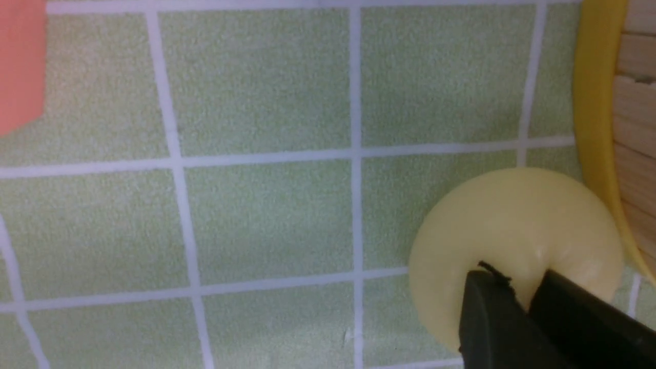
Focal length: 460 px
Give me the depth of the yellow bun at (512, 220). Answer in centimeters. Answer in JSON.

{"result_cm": 10.9}

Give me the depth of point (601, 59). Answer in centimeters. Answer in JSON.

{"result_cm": 11.5}

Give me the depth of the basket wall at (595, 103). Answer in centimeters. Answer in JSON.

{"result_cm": 12.0}

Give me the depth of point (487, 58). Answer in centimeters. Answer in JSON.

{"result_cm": 12.3}

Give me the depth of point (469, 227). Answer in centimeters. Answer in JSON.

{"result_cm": 11.3}

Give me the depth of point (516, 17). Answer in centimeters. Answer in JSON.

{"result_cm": 12.0}

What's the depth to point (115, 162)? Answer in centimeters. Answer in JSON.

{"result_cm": 12.3}

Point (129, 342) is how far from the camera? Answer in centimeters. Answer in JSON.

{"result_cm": 14.5}

